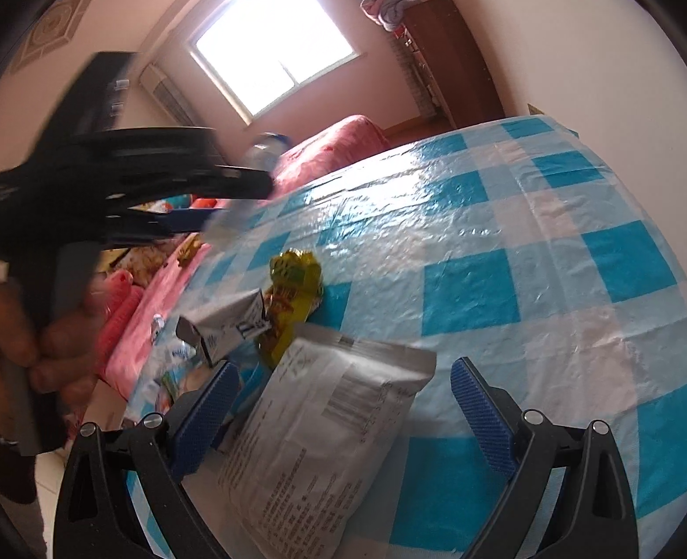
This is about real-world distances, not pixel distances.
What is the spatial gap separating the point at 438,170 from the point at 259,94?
2968 millimetres

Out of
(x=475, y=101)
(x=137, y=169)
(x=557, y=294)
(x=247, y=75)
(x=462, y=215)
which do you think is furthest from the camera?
(x=247, y=75)

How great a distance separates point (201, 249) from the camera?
112.9cm

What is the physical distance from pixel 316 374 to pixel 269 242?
25.2 centimetres

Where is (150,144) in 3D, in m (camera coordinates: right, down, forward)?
(-0.077, -0.054, 0.078)

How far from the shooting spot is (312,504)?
89 mm

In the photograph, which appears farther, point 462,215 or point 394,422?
point 462,215

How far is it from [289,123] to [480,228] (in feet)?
9.301

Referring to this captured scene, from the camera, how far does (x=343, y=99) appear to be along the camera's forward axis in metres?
2.171

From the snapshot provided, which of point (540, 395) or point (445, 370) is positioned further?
point (445, 370)

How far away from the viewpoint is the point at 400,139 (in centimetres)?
210.2

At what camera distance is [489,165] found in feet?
0.709

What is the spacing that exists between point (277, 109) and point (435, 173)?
9.061 feet

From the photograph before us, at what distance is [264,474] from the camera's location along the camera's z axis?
10.7 cm

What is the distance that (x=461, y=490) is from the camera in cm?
8.0

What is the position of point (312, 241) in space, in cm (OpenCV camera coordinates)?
(-3.3, -4.0, 28.6)

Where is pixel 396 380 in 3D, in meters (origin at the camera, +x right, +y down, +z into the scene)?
(0.024, 0.045, 0.115)

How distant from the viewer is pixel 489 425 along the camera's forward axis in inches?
2.77

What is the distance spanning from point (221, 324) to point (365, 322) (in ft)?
0.316

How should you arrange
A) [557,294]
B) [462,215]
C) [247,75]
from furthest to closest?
[247,75], [462,215], [557,294]

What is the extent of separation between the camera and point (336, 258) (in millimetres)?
241

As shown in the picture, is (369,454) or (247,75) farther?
(247,75)

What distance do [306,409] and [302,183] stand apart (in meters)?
0.842
